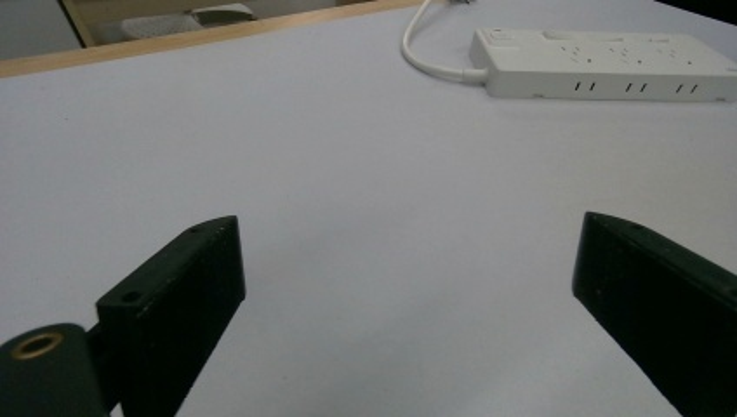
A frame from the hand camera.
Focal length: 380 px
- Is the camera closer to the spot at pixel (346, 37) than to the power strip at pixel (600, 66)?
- nope
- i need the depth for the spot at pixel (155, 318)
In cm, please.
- 6.2cm
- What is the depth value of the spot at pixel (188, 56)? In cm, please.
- 34.7cm
